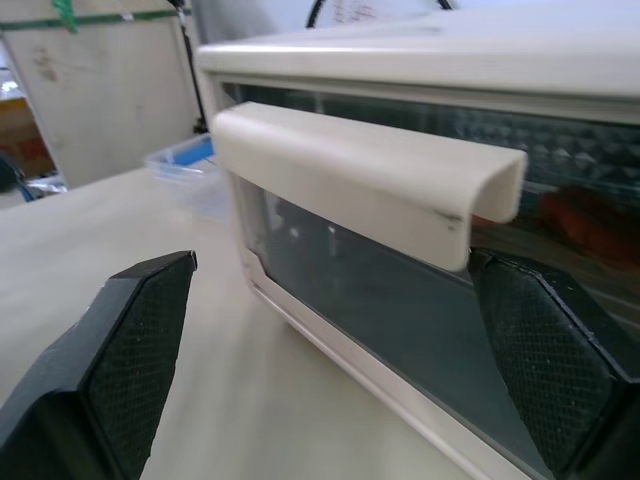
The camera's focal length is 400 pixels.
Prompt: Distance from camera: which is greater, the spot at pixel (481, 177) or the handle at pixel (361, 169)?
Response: handle at pixel (361, 169)

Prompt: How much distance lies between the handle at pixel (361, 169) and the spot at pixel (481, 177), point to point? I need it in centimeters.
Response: 3.4

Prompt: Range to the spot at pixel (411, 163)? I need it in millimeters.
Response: 96

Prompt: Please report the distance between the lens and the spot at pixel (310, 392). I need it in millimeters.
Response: 256

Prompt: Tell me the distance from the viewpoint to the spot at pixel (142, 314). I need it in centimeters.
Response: 7.2

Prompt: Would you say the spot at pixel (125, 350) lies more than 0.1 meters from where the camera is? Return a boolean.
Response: false

